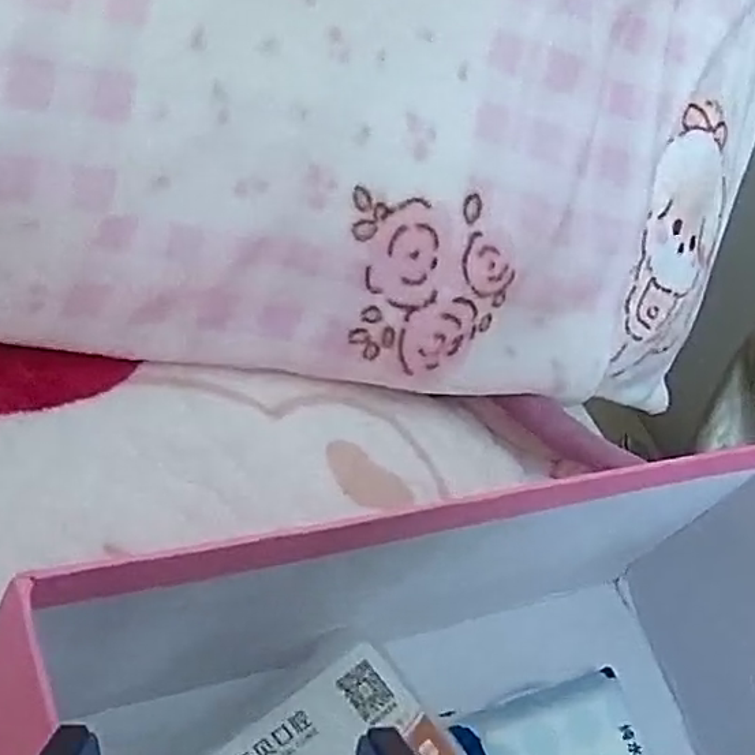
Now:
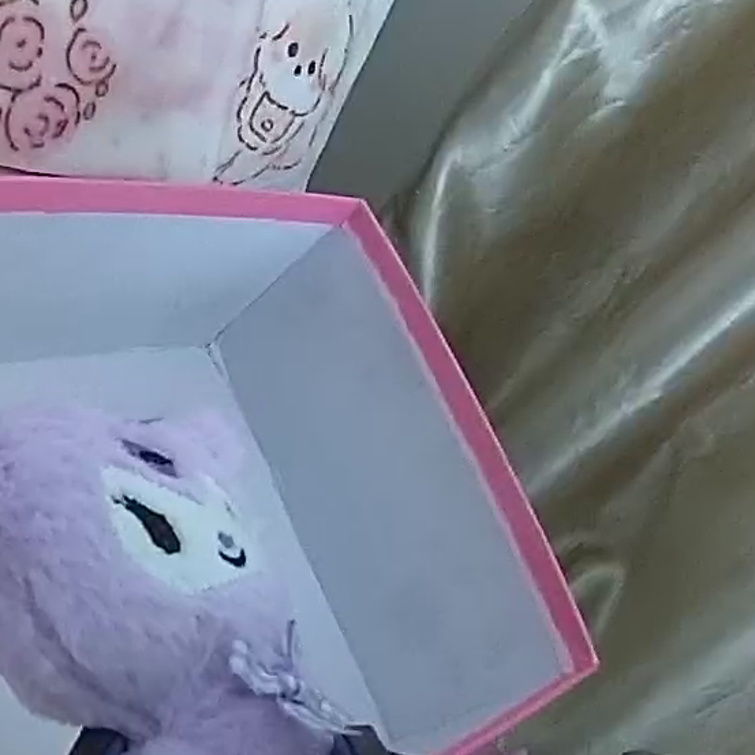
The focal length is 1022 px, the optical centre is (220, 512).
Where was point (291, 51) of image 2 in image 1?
[675, 228]
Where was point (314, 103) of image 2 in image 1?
[693, 279]
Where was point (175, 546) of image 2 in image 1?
out of view
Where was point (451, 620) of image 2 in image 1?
out of view
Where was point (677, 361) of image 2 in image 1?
out of view
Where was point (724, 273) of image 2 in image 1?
out of view
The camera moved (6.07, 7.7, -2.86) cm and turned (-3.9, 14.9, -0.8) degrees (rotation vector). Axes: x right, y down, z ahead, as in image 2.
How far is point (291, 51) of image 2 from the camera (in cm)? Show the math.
Match in image 1: (675, 228)
Lens distortion: too large to triangulate
Estimated depth ~ 48.8 cm
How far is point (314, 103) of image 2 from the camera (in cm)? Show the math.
Match in image 1: (693, 279)
Lens distortion: too large to triangulate
Estimated depth ~ 52.6 cm
